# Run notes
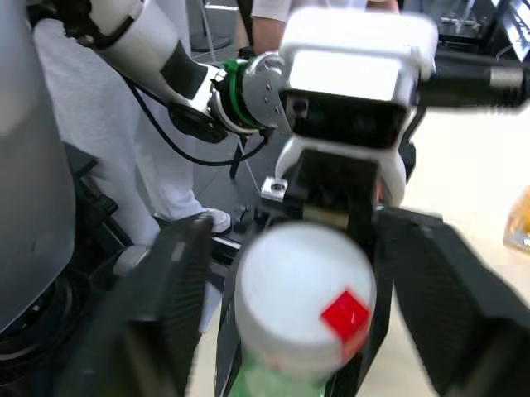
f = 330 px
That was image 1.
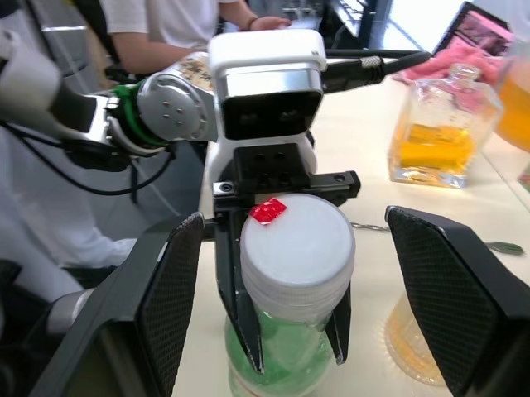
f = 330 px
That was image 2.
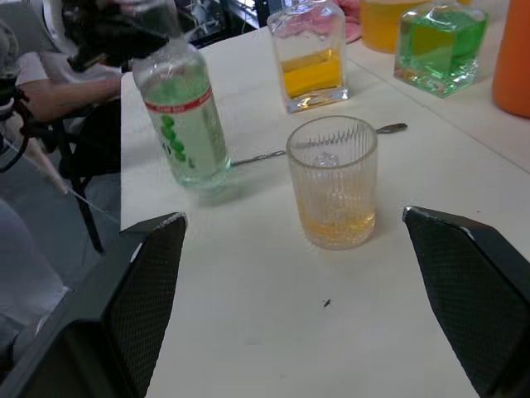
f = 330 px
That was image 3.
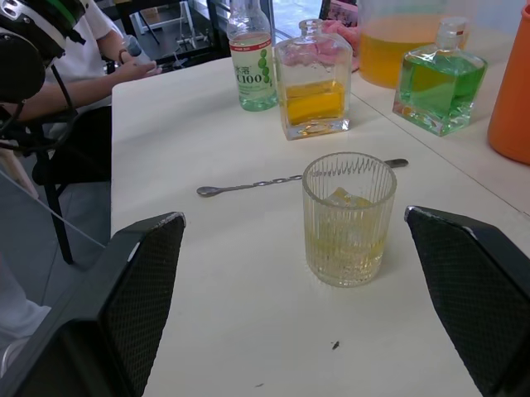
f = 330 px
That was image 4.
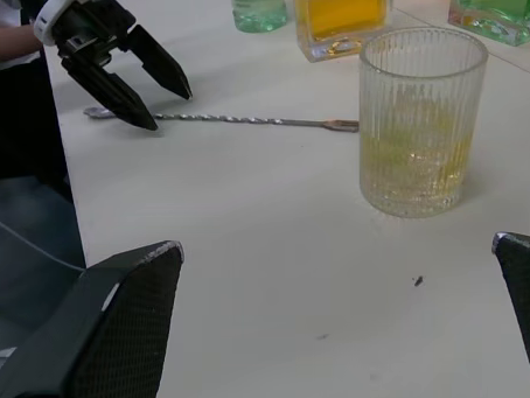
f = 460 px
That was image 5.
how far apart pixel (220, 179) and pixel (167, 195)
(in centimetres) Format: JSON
{"estimate_cm": 3.9}

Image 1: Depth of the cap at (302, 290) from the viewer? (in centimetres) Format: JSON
{"estimate_cm": 8.7}

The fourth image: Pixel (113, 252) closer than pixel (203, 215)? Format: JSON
{"estimate": true}

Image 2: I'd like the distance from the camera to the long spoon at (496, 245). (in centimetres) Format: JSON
{"estimate_cm": 34.6}

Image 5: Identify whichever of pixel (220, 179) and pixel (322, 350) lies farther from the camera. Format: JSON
{"estimate": "pixel (220, 179)"}

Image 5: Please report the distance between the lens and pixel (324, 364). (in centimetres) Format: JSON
{"estimate_cm": 21.3}

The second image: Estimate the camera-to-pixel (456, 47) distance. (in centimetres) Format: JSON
{"estimate_cm": 59.2}

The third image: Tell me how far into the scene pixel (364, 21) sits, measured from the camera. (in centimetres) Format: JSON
{"estimate_cm": 52.8}

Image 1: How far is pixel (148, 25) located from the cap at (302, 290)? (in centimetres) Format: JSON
{"estimate_cm": 26.8}

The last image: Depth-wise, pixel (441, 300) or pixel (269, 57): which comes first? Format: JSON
{"estimate": "pixel (441, 300)"}

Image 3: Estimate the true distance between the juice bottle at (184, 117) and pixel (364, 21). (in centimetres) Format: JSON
{"estimate_cm": 40.3}

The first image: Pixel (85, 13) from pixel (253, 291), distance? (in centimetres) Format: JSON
{"estimate_cm": 26.2}

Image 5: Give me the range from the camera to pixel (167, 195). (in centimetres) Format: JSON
{"estimate_cm": 32.6}

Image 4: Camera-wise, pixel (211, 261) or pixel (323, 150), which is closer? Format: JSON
{"estimate": "pixel (211, 261)"}

